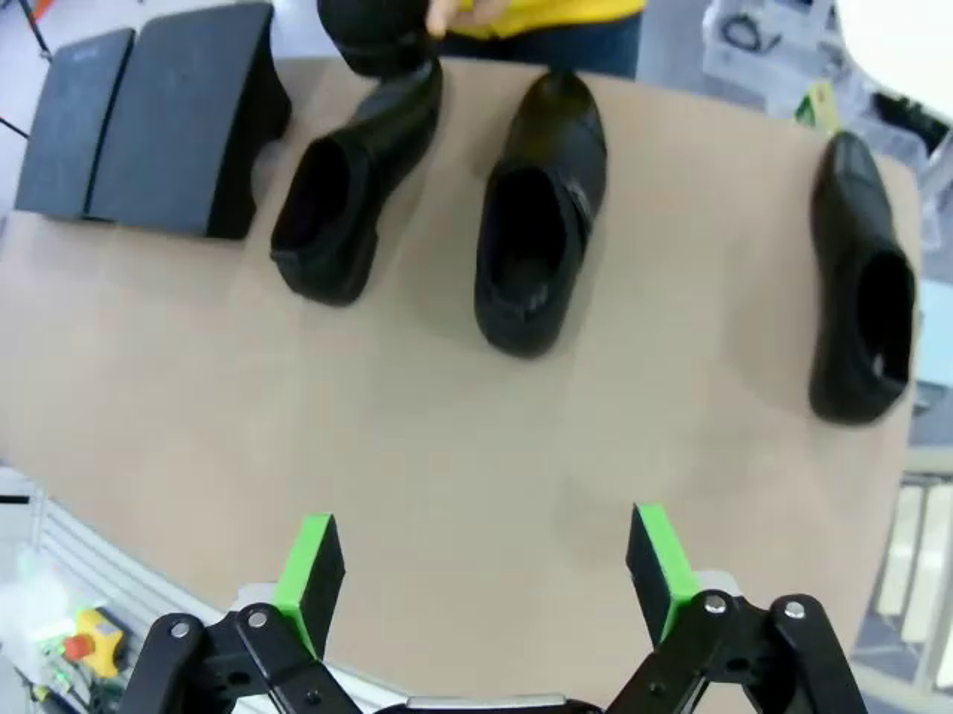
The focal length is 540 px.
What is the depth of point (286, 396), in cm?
47.9
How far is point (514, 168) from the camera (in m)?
0.37
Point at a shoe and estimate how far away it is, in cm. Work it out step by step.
Location: (547, 179)
Edges: (485, 195), (590, 229)
Size in the image = √((590 − 485)² + (229 − 195)²) = 110 px
True size ≈ 8.0 cm
Depth = focal length × true size / size in the image = 540 × 8.0 / 110 = 39.3 cm
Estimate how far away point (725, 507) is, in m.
0.40
